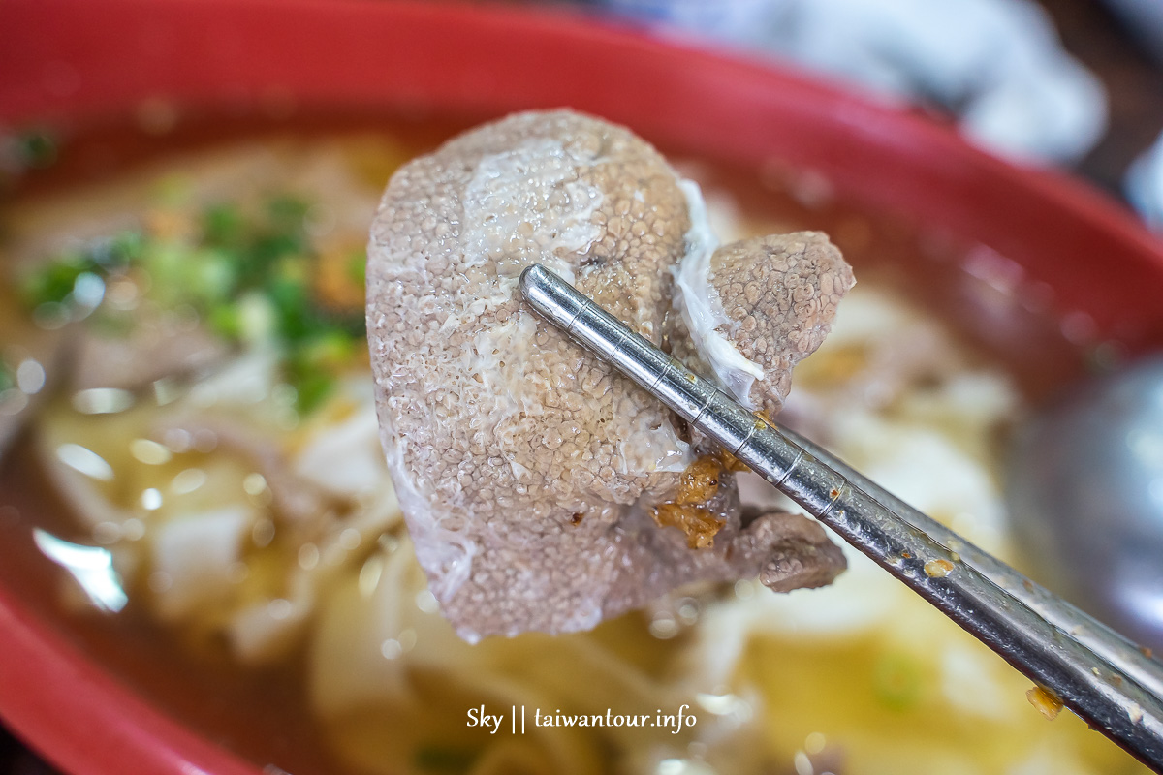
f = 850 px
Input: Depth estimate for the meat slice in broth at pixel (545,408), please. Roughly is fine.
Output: 9 centimeters
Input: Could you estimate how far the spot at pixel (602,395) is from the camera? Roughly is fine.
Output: 9 centimeters
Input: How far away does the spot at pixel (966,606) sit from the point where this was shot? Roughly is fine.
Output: 9 centimeters
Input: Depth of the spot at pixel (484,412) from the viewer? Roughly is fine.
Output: 9 centimeters
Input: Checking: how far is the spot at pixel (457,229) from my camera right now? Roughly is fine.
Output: 9 centimeters
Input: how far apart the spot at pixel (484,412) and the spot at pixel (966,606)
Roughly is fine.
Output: 5 centimeters
